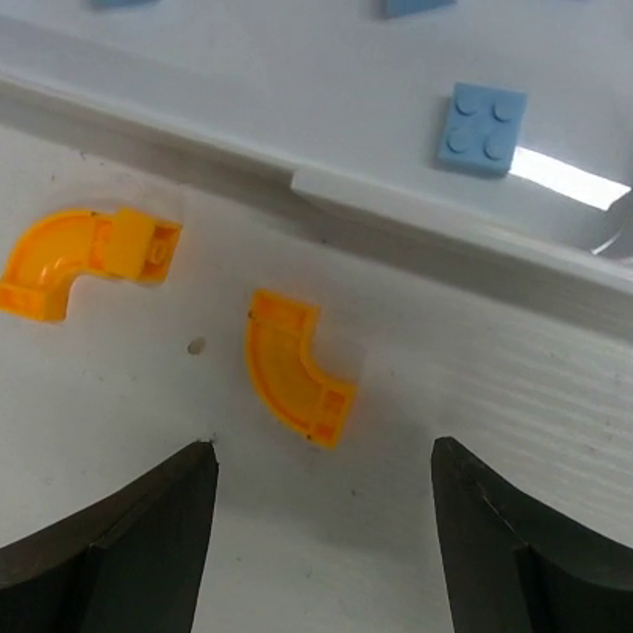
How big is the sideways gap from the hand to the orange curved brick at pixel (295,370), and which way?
Left 0.7 cm.
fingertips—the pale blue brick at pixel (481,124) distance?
8.3 cm.
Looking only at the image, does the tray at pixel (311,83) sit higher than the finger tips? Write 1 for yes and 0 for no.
1.
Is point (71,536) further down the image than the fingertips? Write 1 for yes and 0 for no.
1.
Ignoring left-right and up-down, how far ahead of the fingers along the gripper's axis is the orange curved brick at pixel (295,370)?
2.0 cm.
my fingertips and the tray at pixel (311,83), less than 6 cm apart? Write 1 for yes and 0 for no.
0
